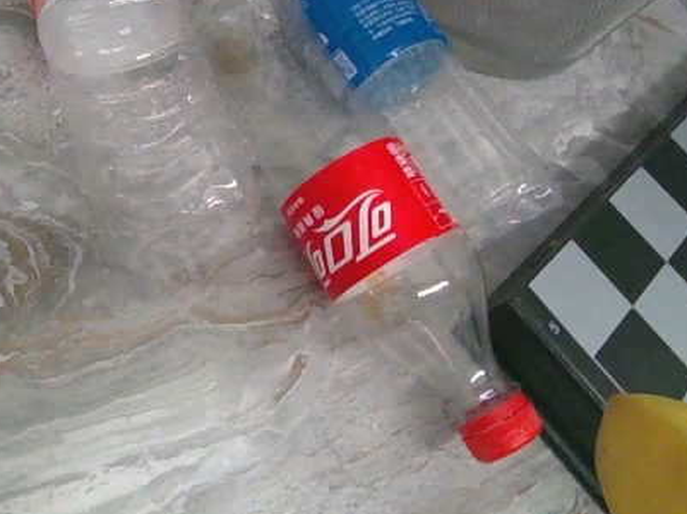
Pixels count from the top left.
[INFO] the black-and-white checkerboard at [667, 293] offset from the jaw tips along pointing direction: 19.5 centimeters
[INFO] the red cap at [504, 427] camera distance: 25.1 centimeters
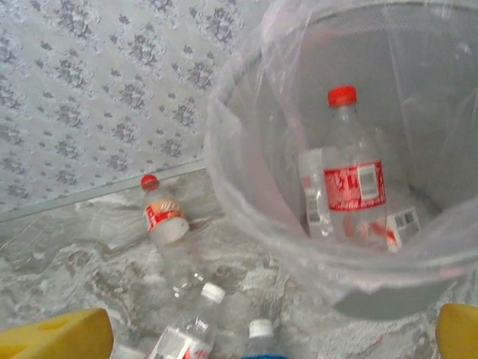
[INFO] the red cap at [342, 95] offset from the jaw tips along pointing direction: 29.2 centimeters
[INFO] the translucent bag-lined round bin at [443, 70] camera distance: 33.3 centimeters
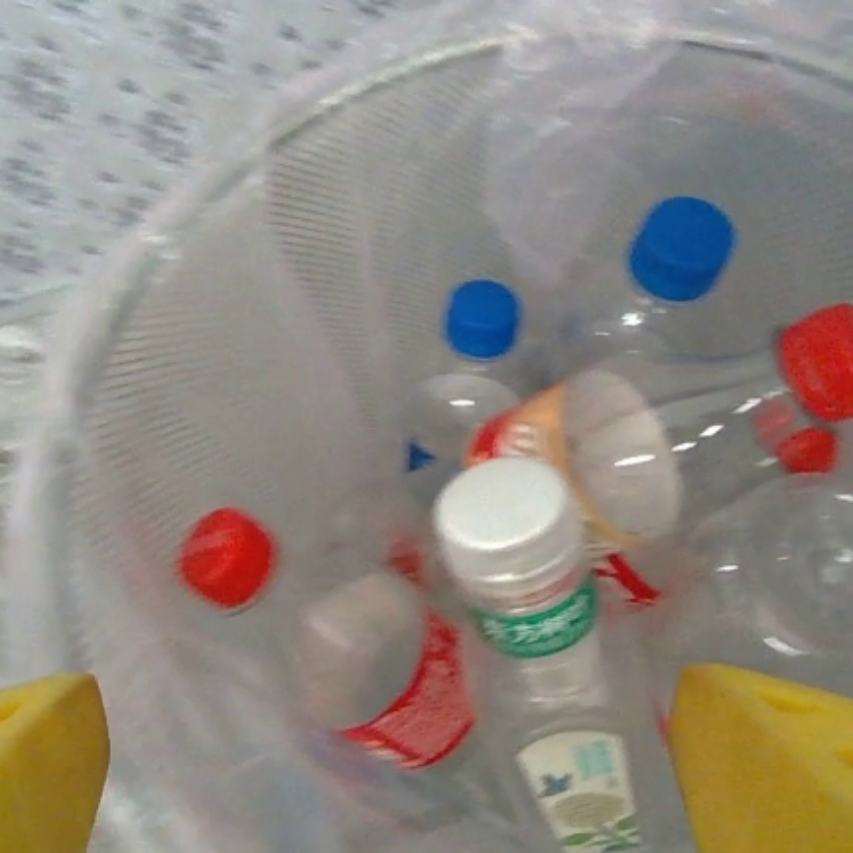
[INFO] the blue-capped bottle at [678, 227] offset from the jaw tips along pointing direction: 18.2 centimeters
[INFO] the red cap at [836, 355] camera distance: 20.6 centimeters
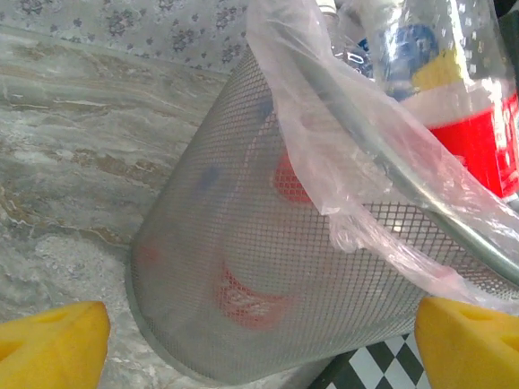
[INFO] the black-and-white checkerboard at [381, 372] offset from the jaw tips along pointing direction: 20.6 centimeters
